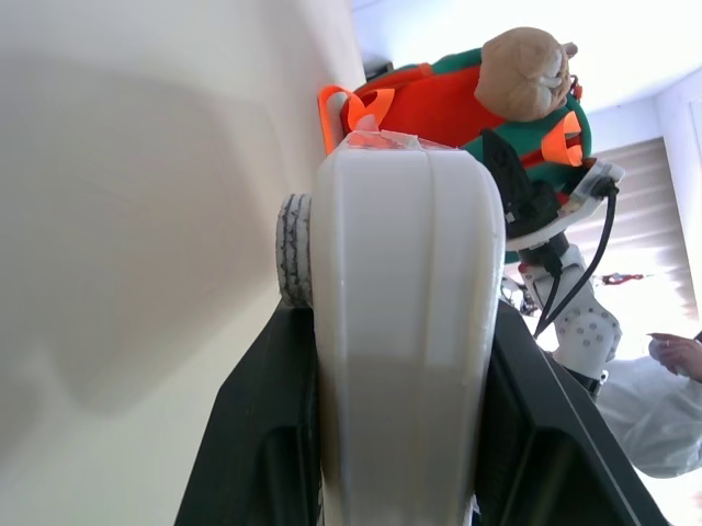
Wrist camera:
Compute the norm of the vector from the point at (613, 346) to the box at pixel (406, 330). [centimetres]
41.2 cm

Work out how far the point at (409, 409) is from the point at (185, 113). [centimetres]
15.4 cm

From the camera, how far is the box at pixel (406, 330)? [centimetres]
5.9 cm

